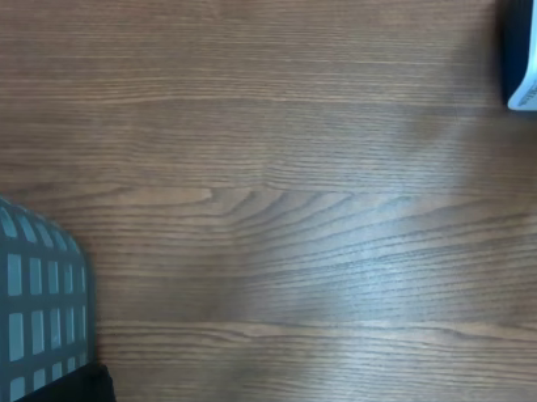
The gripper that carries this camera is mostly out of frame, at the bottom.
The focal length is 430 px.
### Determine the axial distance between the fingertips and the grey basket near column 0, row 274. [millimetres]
~127 mm.

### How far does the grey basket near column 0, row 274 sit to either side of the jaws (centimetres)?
Left: 18.0 cm.

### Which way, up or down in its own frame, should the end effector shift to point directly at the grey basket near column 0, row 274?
Down.

